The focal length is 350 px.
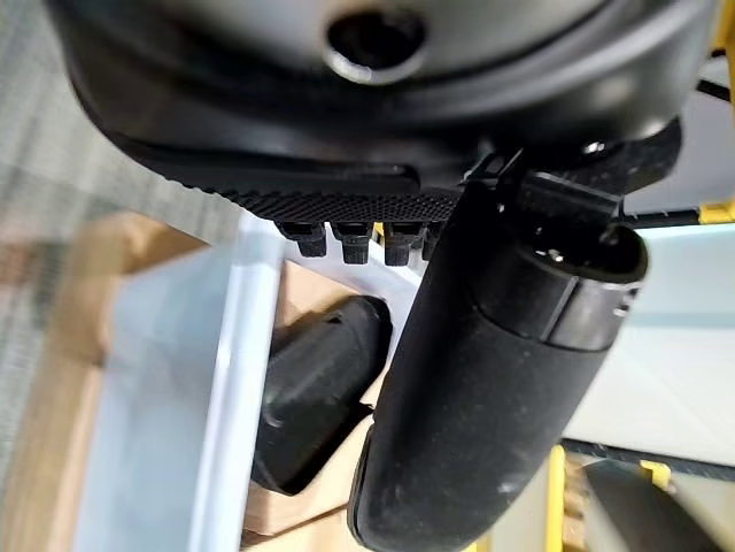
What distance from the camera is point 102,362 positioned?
1.338 feet

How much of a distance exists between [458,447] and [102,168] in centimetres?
69.9

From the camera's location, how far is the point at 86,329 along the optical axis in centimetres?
43.7

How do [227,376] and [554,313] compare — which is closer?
[554,313]

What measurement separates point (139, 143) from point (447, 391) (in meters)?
0.07

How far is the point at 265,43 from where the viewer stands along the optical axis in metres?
0.04

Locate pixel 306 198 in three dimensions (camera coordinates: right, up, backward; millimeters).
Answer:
(-18, 22, -82)

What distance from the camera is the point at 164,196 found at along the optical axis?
0.63m

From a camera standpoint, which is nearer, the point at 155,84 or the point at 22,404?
the point at 155,84

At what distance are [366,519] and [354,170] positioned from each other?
0.08 meters

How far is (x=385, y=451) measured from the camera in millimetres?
78

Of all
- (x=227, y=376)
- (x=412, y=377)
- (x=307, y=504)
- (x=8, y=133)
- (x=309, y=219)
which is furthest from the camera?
(x=8, y=133)

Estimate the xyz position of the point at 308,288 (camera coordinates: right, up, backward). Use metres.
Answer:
(-0.088, 0.002, -0.405)

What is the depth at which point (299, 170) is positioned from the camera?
0.202 ft

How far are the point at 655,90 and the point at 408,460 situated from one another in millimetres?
75

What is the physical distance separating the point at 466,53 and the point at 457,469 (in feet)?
0.24

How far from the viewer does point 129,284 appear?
41.4cm

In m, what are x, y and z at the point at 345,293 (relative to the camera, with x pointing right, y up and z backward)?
(-0.051, -0.005, -0.454)

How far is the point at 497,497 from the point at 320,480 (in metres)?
0.36

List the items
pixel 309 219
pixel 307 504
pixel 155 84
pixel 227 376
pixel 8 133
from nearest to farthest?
pixel 155 84 < pixel 309 219 < pixel 227 376 < pixel 307 504 < pixel 8 133

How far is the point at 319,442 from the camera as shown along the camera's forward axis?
1.241ft

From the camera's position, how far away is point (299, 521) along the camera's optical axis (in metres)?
0.37

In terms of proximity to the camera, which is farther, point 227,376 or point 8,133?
point 8,133
